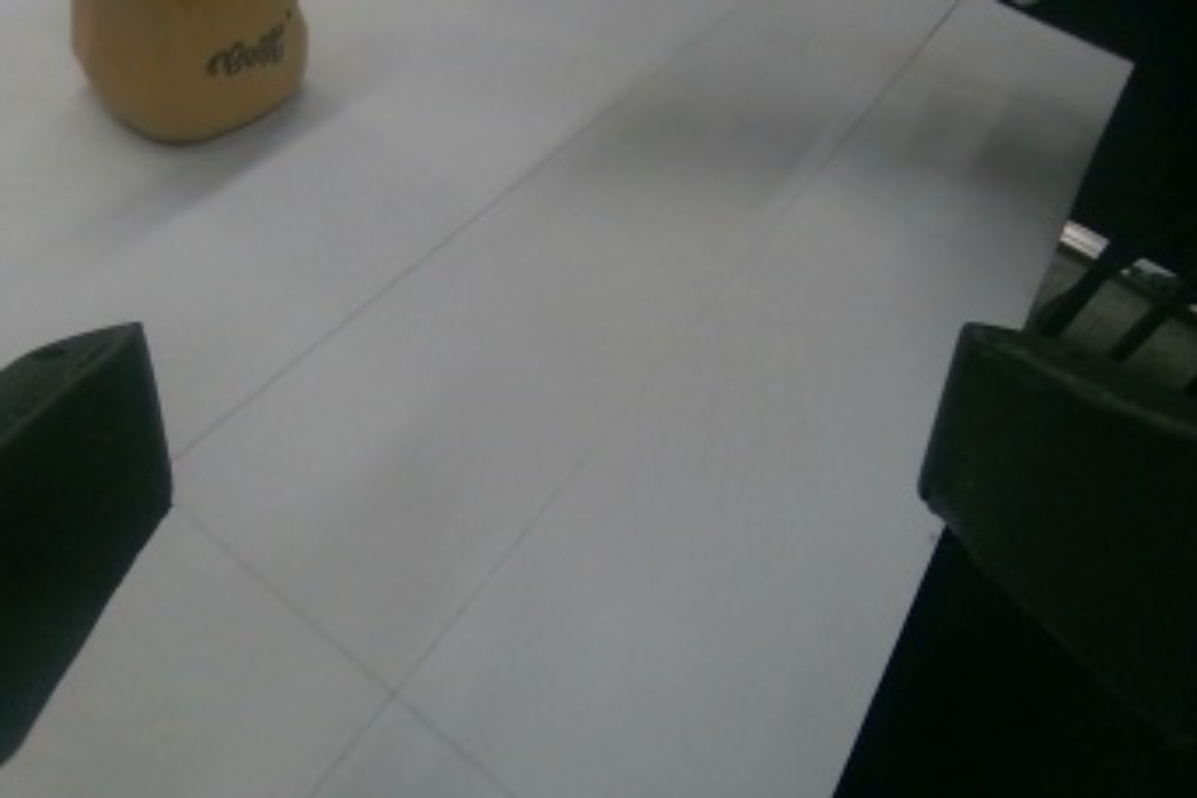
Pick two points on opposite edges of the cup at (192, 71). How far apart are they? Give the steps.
Real span ~ 7.7 cm
Edge pixels: (85, 71), (302, 71)
Apparent span = 302 - 85 = 217 px
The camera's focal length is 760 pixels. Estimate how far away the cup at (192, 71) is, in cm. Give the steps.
Distance = focal length * real span / apparent span = 760 * 7.7 / 217 = 27.0 cm
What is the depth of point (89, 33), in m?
0.262
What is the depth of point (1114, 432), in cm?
6.4
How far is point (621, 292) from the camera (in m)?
0.288
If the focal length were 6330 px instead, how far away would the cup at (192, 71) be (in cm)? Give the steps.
Distance = focal length * real span / apparent span = 6330 * 7.7 / 217 = 224.6 cm
